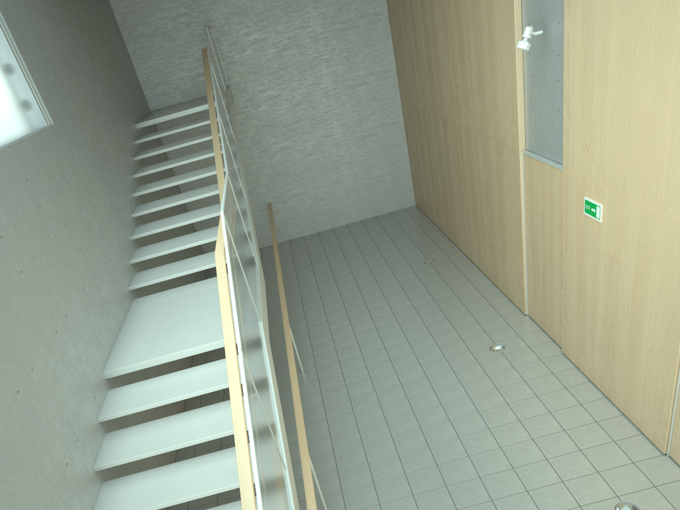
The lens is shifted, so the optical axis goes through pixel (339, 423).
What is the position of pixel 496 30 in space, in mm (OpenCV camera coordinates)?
(1670, -4205, 6026)

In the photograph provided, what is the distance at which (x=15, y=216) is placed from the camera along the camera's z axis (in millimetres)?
4398

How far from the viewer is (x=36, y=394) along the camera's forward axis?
402 centimetres

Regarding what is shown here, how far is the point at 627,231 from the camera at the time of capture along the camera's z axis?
461 cm

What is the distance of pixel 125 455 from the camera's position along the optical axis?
4592 mm

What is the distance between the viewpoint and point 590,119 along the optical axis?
15.5 feet

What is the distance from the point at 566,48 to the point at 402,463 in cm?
391

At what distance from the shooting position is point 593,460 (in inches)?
202

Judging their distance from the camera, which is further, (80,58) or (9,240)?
(80,58)

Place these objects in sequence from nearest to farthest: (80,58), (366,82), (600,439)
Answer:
(600,439) < (80,58) < (366,82)

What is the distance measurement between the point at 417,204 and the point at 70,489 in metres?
10.2

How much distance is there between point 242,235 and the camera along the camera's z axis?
224 inches

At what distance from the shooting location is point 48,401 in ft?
13.6

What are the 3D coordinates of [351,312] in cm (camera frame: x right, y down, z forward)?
(18, -172, 872)

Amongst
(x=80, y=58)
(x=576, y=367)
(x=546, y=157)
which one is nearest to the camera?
(x=546, y=157)

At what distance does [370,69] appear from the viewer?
10.7 m

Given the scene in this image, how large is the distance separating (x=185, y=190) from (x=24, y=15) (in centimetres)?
581

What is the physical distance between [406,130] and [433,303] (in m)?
4.99

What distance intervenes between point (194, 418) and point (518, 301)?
483 cm

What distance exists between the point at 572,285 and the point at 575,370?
0.95 meters

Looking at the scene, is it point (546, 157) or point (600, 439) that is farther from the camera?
point (546, 157)

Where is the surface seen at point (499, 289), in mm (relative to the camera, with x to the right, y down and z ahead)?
(2314, -1950, 8210)

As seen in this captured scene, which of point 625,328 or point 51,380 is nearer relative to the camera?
point 51,380
